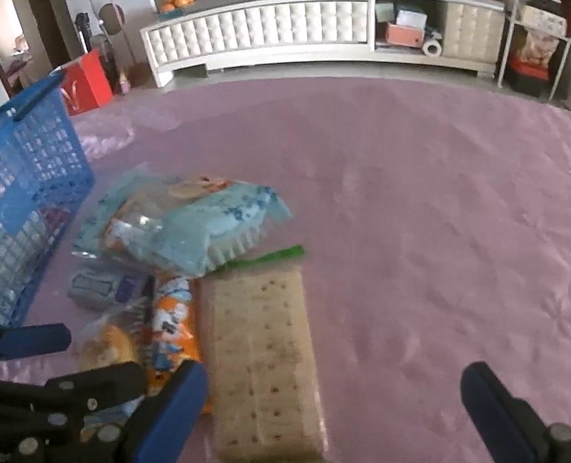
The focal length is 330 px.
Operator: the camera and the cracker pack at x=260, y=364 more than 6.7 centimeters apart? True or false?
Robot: true
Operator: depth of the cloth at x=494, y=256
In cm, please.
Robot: 17.7
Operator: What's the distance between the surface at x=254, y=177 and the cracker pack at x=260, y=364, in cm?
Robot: 15.4
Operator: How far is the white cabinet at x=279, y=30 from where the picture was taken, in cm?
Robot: 131.4
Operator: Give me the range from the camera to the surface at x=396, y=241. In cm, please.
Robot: 19.8
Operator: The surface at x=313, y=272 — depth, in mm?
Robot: 194
